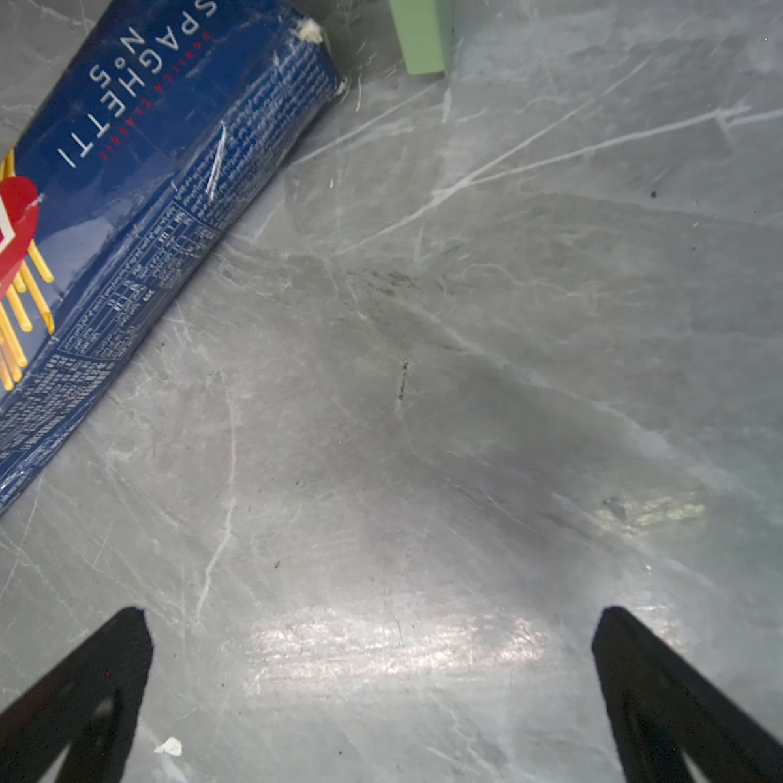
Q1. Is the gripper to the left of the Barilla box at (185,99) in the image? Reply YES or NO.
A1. NO

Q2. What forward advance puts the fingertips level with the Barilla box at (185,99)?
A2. 4.1 in

